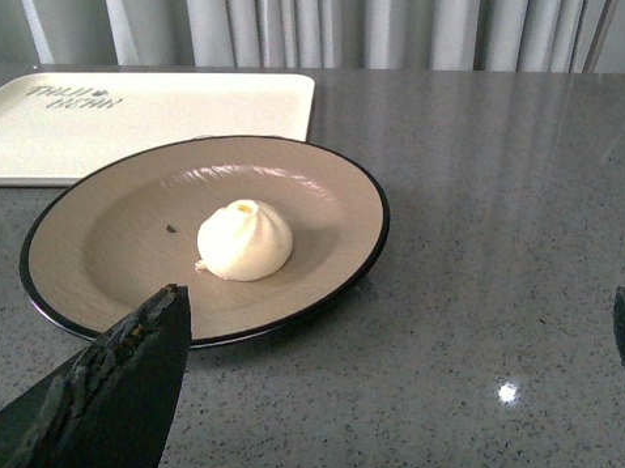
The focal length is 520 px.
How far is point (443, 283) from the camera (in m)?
0.347
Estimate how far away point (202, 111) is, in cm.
59.3
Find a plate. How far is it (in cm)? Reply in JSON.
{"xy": [114, 239], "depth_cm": 34.0}
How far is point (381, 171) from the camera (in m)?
0.481
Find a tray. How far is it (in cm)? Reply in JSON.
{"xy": [50, 128], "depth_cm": 54.9}
